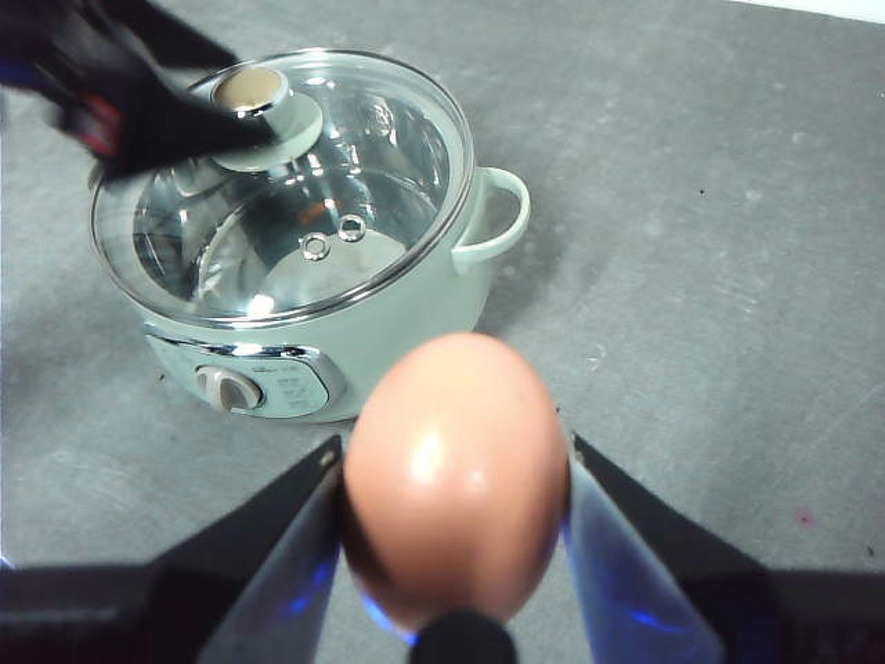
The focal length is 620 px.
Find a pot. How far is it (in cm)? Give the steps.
Location: (415, 311)
Edge pixels: (149, 343), (460, 110)
Span in pixels = sqrt((460 - 149)**2 + (343 - 110)**2) = 389 px
Physical span ~ 23.6 cm
Distance = focal length * physical span / span in pixels = 620 * 23.6 / 389 = 37.6 cm
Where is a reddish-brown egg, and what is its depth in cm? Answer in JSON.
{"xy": [458, 477], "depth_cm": 9.9}
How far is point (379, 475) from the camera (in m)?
0.104
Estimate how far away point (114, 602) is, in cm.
5.4
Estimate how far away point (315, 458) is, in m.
0.114
